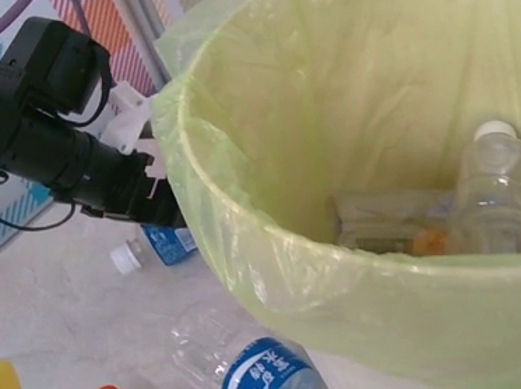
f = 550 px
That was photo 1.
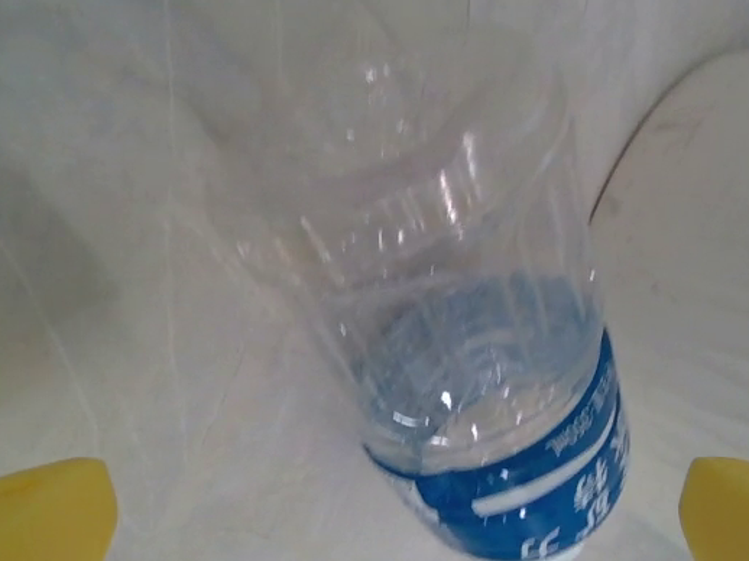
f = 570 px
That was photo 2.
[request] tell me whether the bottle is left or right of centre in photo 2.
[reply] right
